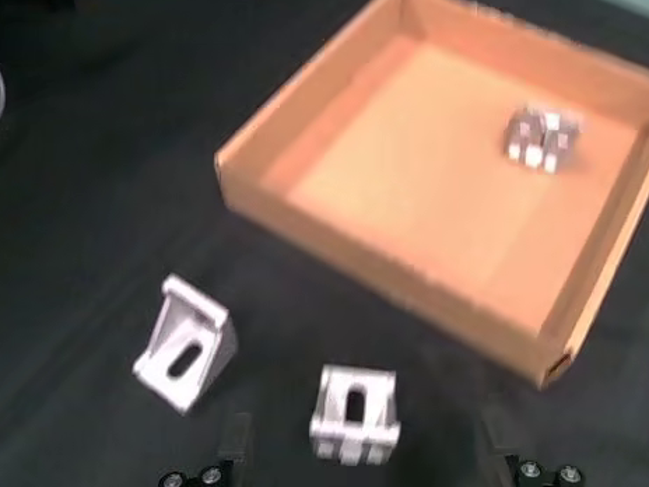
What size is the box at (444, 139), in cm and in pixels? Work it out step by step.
True size ≈ 20.3 cm
Edge pixels: (309, 62), (627, 244)
Size in the image = sqrt((627 - 309)^2 + (244 - 62)^2) = 366 px
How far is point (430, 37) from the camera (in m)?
0.40
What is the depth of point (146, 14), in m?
0.42
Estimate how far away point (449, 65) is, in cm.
39.2
